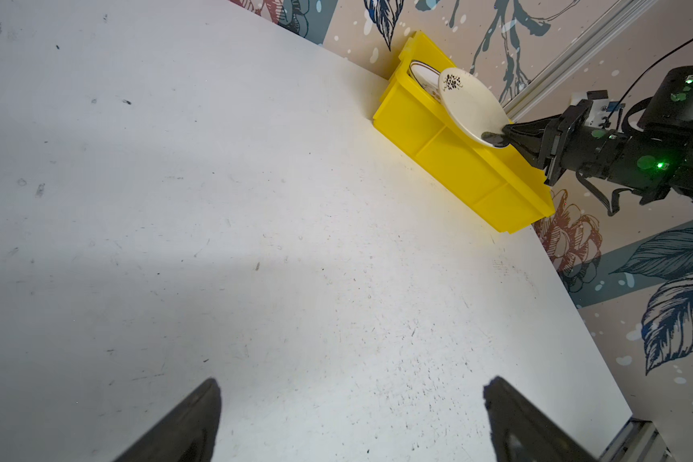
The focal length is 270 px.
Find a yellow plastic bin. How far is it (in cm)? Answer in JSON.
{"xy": [486, 175], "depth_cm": 47.1}
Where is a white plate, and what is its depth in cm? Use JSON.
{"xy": [470, 103], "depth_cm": 45.3}
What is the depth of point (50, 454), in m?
0.145
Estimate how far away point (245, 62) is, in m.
0.374
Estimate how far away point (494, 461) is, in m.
0.295
